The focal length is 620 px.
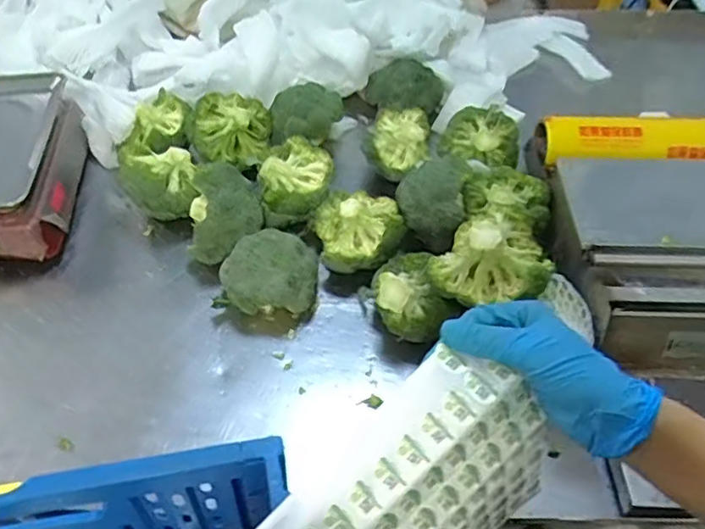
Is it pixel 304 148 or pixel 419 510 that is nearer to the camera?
pixel 419 510

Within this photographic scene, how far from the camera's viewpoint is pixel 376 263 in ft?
2.750

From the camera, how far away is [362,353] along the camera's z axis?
2.610ft

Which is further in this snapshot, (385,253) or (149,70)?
(149,70)

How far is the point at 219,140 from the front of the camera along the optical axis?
3.172 ft

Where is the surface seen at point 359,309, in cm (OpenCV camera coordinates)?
(1.0, 6.0, 84.4)

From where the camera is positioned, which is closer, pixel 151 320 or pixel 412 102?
pixel 151 320

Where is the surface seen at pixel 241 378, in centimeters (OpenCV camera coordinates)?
(-13.6, 13.9, 75.7)

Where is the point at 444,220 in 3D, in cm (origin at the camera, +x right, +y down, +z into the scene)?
(12.6, -6.0, 85.3)

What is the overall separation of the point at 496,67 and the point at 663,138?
383 mm

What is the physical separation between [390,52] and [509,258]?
597mm

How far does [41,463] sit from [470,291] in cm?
51.7

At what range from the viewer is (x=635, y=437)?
0.399 m

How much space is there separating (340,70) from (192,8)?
0.354 metres

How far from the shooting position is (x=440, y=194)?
0.849m

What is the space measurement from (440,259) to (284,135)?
422 millimetres

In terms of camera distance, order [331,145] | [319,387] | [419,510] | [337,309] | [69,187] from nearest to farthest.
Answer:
1. [419,510]
2. [319,387]
3. [337,309]
4. [69,187]
5. [331,145]

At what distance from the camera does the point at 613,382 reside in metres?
0.400

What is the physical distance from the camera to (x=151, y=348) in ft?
2.595

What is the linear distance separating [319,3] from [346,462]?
814 millimetres

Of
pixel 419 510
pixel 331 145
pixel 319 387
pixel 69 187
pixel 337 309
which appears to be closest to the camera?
pixel 419 510

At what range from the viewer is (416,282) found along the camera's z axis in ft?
2.460

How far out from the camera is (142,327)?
818mm
